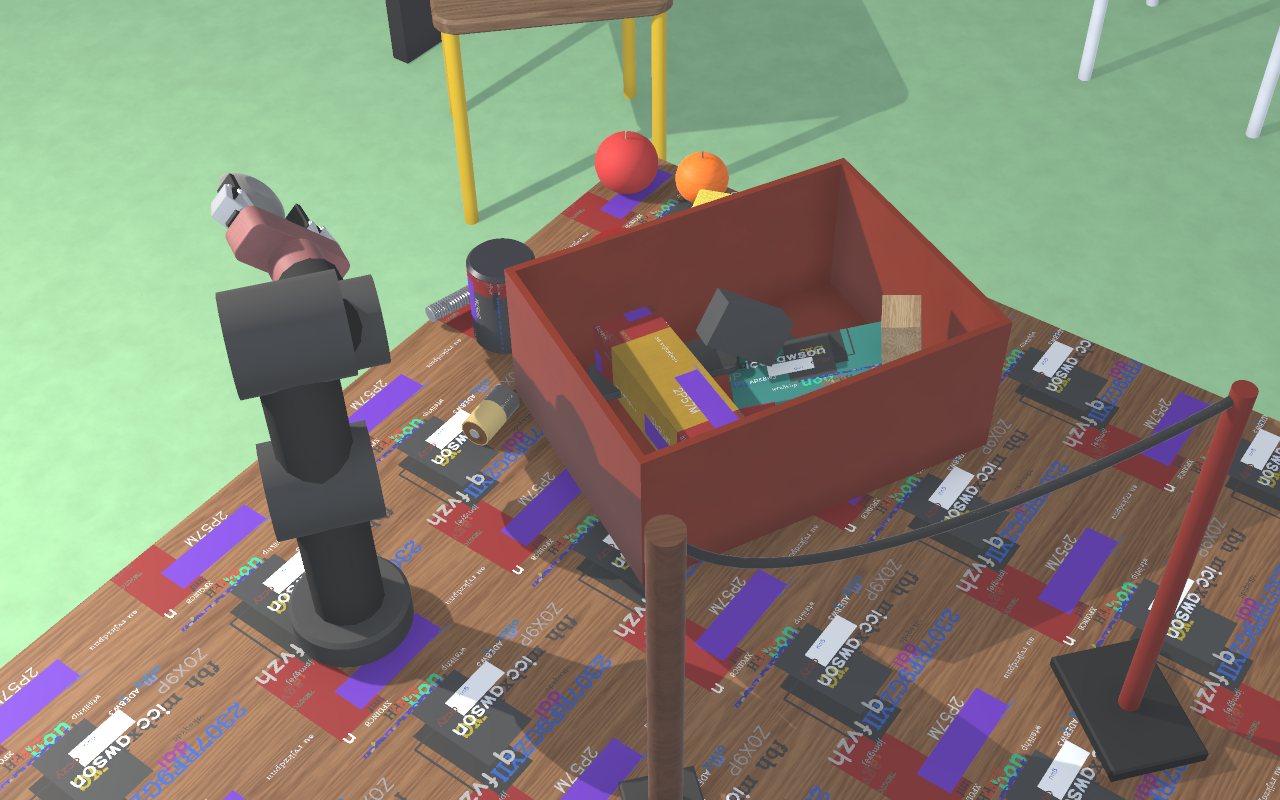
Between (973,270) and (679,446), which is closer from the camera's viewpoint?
(679,446)

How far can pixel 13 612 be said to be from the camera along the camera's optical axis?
2397 mm

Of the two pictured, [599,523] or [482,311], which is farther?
[482,311]

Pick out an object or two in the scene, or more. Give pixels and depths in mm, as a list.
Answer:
- box [659, 378]: 1518 mm
- battery [490, 415]: 1592 mm

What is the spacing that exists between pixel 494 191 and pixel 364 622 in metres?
1.854

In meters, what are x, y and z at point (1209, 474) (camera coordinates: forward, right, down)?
(1.135, 0.419, 0.055)

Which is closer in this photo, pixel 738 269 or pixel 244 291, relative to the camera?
pixel 244 291

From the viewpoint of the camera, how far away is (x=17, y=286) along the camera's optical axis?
2.951 metres

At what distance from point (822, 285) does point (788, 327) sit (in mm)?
236

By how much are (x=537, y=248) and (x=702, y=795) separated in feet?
2.499

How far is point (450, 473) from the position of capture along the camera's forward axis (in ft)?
5.173

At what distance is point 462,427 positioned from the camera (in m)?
1.599

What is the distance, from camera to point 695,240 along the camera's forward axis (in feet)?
5.352

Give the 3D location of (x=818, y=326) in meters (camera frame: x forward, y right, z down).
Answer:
(1.724, 0.199, -0.082)

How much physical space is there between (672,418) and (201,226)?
187.4 cm

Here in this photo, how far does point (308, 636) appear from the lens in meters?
1.392

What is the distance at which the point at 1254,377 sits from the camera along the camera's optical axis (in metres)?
2.735

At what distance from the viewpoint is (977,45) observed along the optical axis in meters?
3.511
